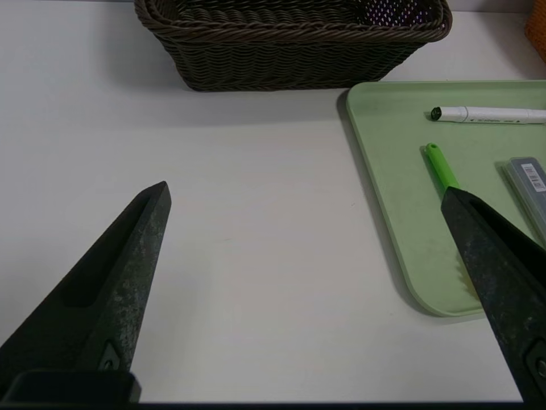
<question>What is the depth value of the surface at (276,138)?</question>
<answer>The surface at (276,138) sits about 378 millimetres away.</answer>
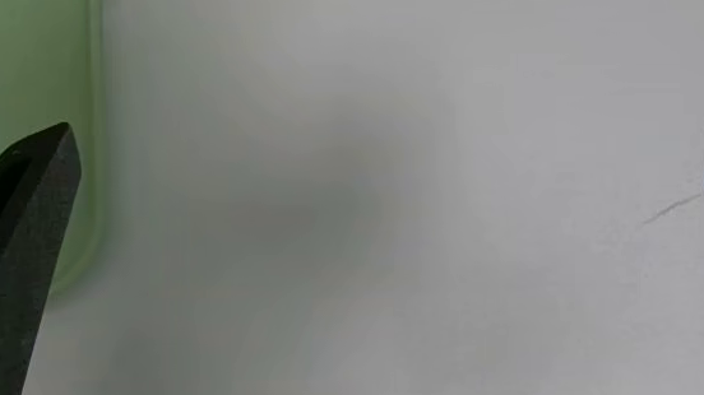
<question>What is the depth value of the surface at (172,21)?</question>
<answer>The surface at (172,21) sits about 304 millimetres away.</answer>
